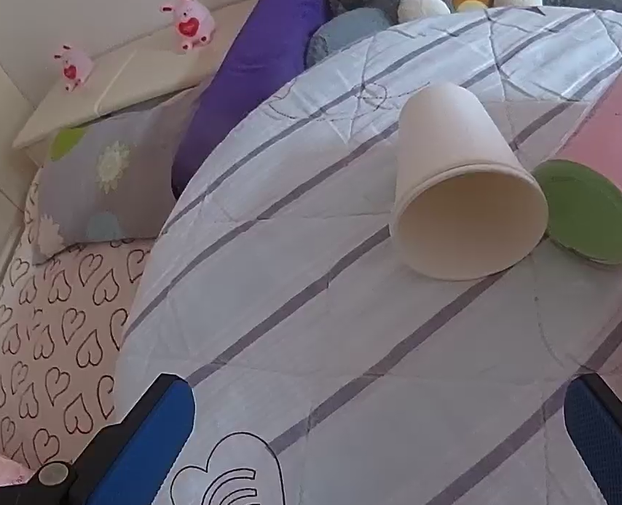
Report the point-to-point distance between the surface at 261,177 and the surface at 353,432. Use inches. 7.4 inches.
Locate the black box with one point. I can't tell, because I don't see any black box.
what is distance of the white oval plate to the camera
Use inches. No white oval plate in view, so I can't say.
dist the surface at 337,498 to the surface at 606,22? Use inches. 16.7 inches.
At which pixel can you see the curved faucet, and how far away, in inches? I don't see the curved faucet anywhere in the frame.
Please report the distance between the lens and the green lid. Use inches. 6.8 inches.
